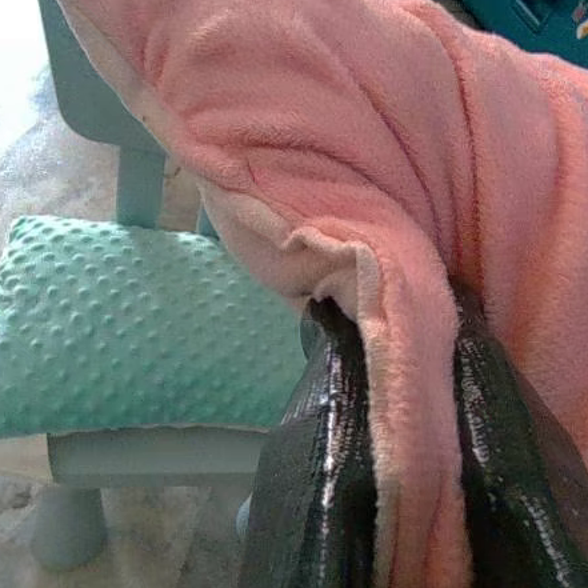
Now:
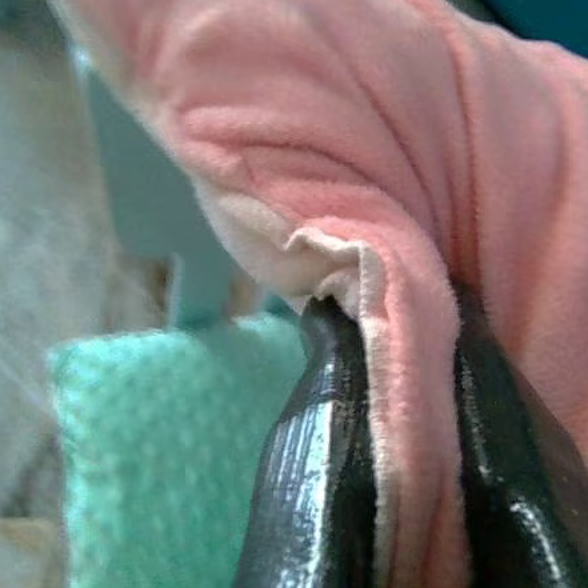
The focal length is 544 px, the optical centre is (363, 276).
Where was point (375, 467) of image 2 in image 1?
moved
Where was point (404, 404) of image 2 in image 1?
moved
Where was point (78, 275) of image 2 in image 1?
hidden
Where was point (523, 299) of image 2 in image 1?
moved
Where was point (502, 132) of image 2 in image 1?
moved
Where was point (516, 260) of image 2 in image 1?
moved
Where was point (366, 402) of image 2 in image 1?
moved
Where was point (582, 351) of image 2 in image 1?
moved
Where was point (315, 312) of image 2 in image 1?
on the gripper
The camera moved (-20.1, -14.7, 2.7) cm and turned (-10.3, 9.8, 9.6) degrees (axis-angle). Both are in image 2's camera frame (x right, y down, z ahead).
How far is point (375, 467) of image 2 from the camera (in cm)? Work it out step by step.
In image 1: it moved, so can't triangulate
Depth by eye: about 5.8 cm
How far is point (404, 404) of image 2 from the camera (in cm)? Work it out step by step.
In image 1: it moved, so can't triangulate
Depth by eye: about 6.0 cm
